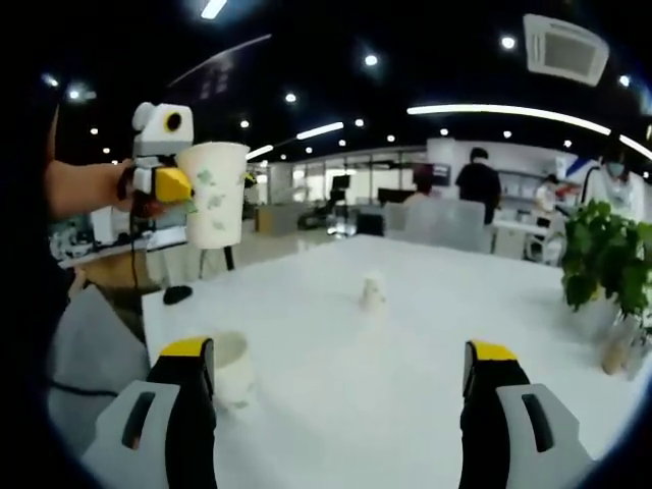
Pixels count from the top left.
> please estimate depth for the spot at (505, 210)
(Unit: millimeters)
about 3581 mm
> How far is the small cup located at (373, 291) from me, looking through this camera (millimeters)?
about 439 mm
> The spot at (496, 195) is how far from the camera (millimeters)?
about 1738 mm
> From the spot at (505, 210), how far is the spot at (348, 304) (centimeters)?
about 487.0 cm
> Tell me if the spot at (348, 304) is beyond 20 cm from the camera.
yes
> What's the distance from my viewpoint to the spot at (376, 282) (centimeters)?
about 43.7 cm
